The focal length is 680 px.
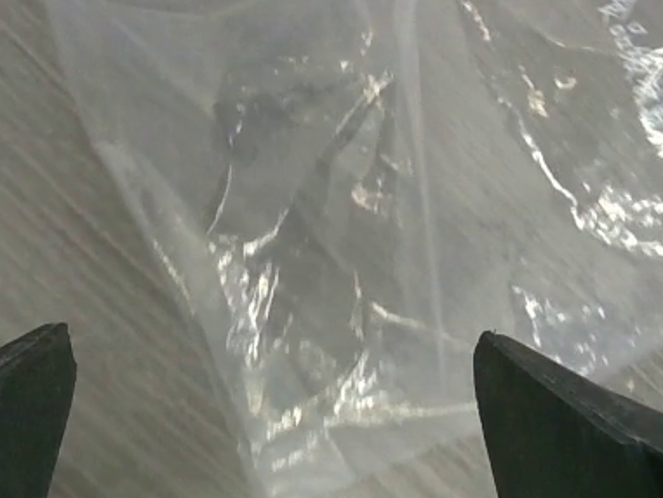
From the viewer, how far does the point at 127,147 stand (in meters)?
0.209

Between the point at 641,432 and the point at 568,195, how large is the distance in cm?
15.4

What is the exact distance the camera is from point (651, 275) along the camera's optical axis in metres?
0.241

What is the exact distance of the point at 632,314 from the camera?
0.241 metres

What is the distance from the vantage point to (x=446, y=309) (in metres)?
0.229

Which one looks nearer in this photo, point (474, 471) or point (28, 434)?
point (28, 434)

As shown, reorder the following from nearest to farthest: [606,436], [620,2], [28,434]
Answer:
[606,436]
[28,434]
[620,2]

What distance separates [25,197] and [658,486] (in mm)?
187

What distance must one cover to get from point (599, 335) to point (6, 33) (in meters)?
0.216

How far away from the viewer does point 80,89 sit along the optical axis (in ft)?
0.675

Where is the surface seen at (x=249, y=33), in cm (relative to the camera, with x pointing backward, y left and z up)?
(-21.4, 2.6, 6.7)

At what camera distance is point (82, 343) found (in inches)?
8.26

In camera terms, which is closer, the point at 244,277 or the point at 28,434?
the point at 28,434

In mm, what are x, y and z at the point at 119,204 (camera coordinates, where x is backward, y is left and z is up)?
(-209, 66, 14)

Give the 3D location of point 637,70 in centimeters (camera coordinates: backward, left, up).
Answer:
(-23.5, -10.2, 5.9)

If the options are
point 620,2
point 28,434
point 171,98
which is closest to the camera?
point 28,434

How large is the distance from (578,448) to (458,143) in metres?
0.142

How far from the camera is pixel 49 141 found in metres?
0.205

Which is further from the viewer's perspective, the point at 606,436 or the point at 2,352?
the point at 2,352

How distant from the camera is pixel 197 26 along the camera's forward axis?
0.211 meters

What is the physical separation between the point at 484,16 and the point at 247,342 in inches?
5.14

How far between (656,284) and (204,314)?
15.5 cm

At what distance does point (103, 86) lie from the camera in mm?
207
